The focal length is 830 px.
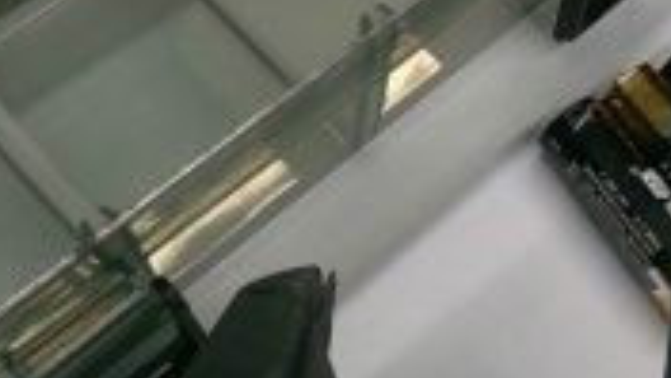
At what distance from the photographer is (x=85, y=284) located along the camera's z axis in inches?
4.36

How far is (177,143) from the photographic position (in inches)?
6.25

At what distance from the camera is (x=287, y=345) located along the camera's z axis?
0.269 ft

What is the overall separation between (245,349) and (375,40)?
0.187 ft

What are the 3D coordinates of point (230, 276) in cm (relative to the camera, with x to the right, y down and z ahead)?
(-1.8, 1.6, 14.9)

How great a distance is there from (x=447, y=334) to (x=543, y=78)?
0.058 metres

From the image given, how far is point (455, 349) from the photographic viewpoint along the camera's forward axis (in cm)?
14.6

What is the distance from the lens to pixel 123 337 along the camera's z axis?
0.117m

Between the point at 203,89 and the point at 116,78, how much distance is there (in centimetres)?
1.6

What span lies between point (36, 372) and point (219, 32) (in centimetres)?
8.1

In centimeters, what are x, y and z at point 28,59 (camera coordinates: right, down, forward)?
(-5.6, -2.3, 16.4)

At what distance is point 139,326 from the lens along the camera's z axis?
11.8cm

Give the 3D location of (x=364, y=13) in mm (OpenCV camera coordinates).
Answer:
(4, -25, 123)

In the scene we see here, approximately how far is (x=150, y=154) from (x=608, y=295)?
0.089 m

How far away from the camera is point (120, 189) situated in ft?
0.507

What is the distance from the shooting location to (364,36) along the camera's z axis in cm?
12.1

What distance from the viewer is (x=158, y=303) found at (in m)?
0.118
